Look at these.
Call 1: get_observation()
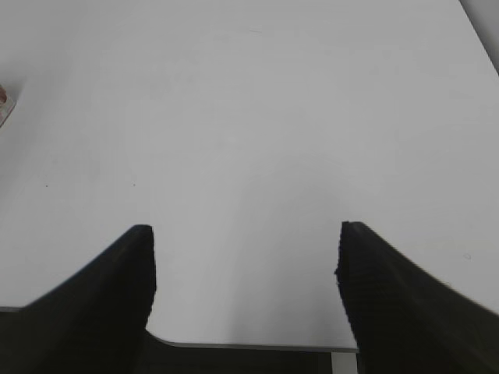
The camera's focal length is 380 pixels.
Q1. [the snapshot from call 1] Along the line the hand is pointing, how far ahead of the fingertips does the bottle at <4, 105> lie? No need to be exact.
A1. 35 cm.

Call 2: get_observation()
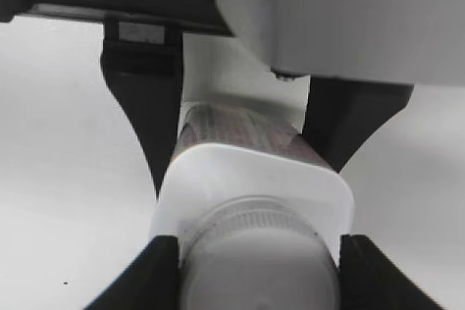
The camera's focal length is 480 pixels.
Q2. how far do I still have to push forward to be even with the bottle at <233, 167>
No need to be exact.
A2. 2 cm.

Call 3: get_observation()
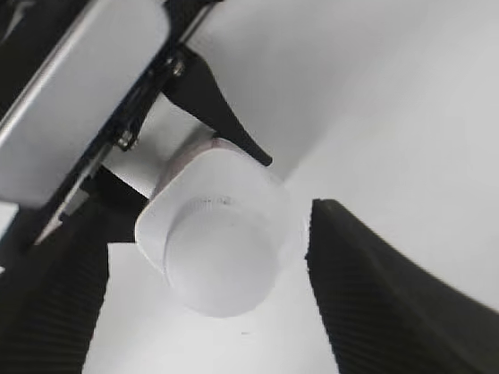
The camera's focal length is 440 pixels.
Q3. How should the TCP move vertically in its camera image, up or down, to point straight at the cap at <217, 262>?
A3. Down.

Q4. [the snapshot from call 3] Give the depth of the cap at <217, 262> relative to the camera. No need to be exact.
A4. 14 cm.

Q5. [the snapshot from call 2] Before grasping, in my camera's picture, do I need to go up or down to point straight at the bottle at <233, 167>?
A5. Up.

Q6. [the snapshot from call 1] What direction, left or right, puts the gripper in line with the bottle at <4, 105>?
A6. Left.

